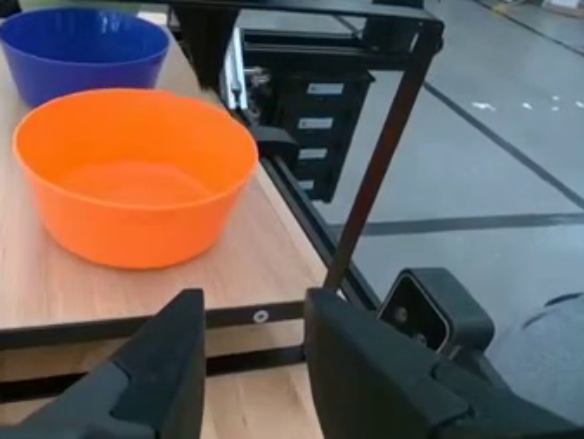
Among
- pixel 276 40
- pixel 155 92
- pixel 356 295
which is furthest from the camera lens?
pixel 276 40

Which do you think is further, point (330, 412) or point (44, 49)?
point (44, 49)

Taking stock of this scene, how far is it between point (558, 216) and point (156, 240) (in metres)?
2.197

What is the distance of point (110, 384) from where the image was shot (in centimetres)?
6.5

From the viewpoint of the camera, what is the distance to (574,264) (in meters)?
1.953

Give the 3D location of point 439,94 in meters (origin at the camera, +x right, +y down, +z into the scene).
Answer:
(0.724, -0.627, 2.959)

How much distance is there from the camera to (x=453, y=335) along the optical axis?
0.880 ft

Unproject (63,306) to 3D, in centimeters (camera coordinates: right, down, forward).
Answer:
(-9.9, 3.8, 23.2)

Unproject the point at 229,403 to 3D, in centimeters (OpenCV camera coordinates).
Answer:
(-3.0, 8.8, 26.8)

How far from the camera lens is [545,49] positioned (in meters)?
3.798

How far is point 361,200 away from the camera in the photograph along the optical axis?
0.245 metres

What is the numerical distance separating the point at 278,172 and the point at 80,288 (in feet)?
0.795

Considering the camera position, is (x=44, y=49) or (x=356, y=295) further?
(x=44, y=49)

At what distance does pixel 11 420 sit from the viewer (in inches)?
9.14

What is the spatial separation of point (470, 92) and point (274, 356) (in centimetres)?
293.9

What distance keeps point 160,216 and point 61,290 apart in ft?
0.190

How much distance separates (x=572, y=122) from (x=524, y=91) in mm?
352

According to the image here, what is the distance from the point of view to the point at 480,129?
2.702 m

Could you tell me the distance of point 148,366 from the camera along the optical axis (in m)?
0.070

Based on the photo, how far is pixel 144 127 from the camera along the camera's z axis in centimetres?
31.4

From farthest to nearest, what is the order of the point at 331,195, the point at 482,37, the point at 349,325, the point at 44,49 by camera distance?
the point at 482,37, the point at 331,195, the point at 44,49, the point at 349,325

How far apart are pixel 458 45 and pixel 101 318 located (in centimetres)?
370.9

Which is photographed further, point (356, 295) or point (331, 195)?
point (331, 195)
